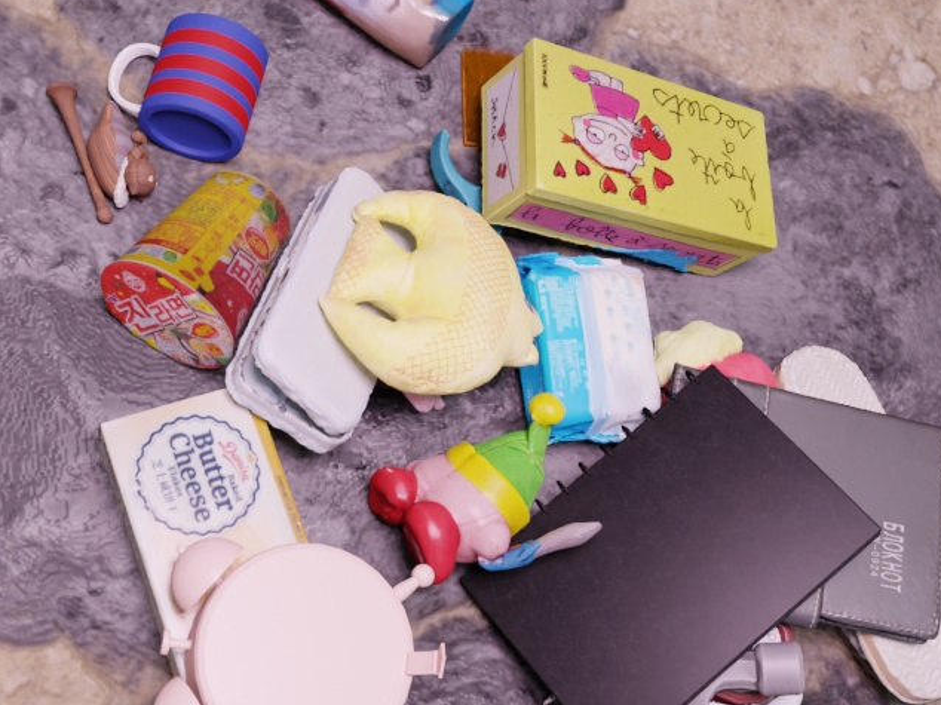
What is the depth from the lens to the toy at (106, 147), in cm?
95.1
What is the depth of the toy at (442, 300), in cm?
91.9
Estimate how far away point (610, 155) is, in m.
0.975
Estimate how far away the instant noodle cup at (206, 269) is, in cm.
92.0
